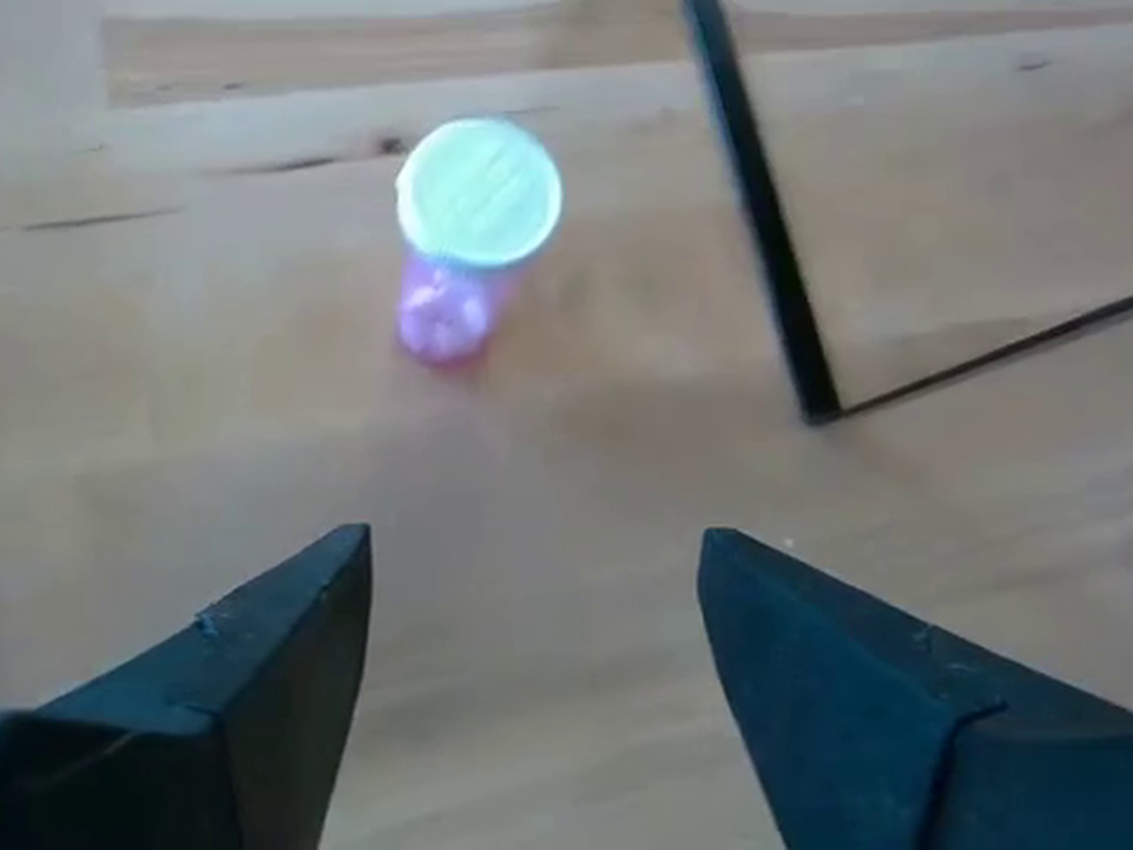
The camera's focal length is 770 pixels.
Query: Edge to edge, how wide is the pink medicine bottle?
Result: 0.9 inches
